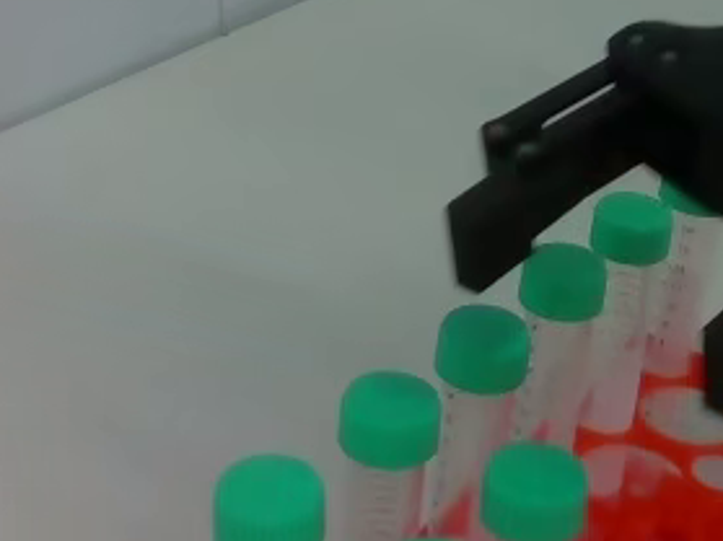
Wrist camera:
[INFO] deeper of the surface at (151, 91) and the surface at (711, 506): surface at (151, 91)
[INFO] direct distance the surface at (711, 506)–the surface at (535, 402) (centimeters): 6.2
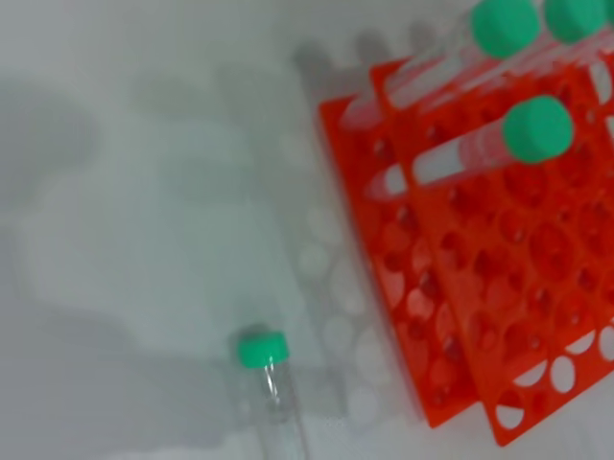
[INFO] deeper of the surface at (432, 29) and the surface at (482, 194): surface at (432, 29)
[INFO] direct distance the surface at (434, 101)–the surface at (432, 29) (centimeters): 11.1
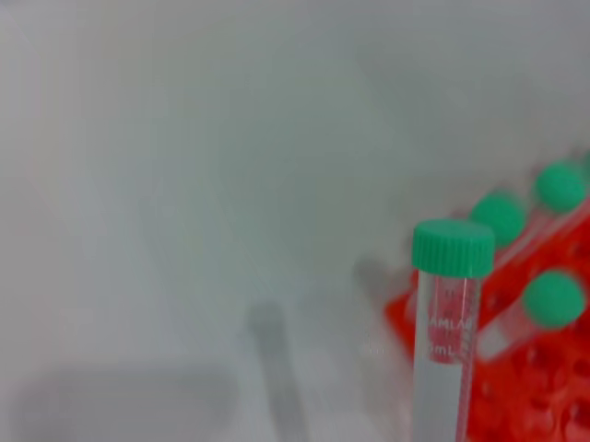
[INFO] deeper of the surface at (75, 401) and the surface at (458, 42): surface at (458, 42)
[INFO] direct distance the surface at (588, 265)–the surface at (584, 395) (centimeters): 7.7
